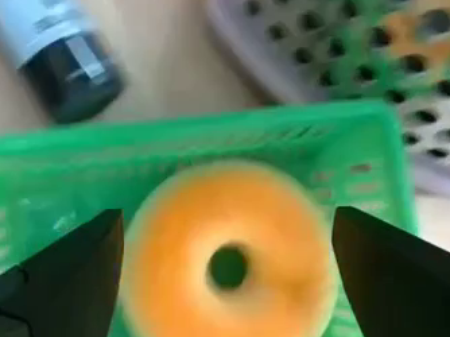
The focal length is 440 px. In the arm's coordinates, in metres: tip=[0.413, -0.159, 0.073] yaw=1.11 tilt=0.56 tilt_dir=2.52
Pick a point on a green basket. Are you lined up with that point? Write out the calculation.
Green basket: at (78, 190)
Where the gripper would land: (215, 234)
Gap right in the image ≈ -0.053 m
Gap up in the image ≈ 0.017 m
Image right, in the arm's axes = (cos(yaw), sin(yaw)) = (cos(1.11), sin(1.11)) = (0.445, 0.896)
Image up, in the arm's axes = (-sin(yaw), cos(yaw)) = (-0.896, 0.445)
Move = gap right * image right + gap up * image up = -0.053 * (0.445, 0.896) + 0.017 * (-0.896, 0.445) = (-0.039, -0.040) m
Goal = tip + move = (0.413, -0.159) + (-0.039, -0.040) = (0.374, -0.199) m
Distance to move = sqrt((-0.039)^2 + (-0.040)^2) = 0.056 m
Lined up (within 0.02 m)? 0.056 >= 0.02, so no
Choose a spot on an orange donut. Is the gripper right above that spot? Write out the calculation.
Orange donut: at (227, 271)
Where the gripper would land: (215, 234)
Gap right in the image ≈ 0.006 m
Gap up in the image ≈ -0.014 m
Image right, in the arm's axes = (cos(yaw), sin(yaw)) = (cos(1.11), sin(1.11)) = (0.445, 0.896)
Image up, in the arm's axes = (-sin(yaw), cos(yaw)) = (-0.896, 0.445)
Move = gap right * image right + gap up * image up = 0.006 * (0.445, 0.896) + (-0.014) * (-0.896, 0.445) = (0.015, -0.001) m
Goal = tip + move = (0.413, -0.159) + (0.015, -0.001) = (0.428, -0.160) m
Distance to move = sqrt(0.015^2 + (-0.001)^2) = 0.015 m
Lined up (within 0.02 m)? 0.015 < 0.02, so yes
